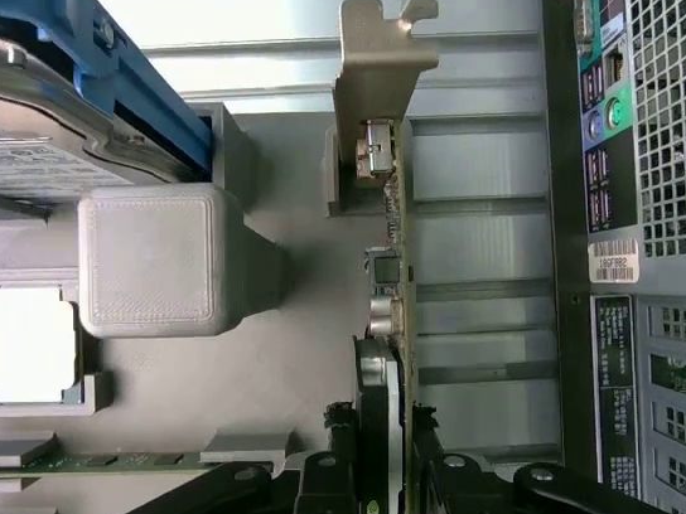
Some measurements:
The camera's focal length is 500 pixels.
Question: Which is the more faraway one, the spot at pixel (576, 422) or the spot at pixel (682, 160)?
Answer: The spot at pixel (576, 422)

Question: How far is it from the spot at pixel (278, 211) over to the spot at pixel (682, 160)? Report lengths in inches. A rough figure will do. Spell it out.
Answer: Six inches

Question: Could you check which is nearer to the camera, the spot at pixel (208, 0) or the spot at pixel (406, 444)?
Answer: The spot at pixel (406, 444)

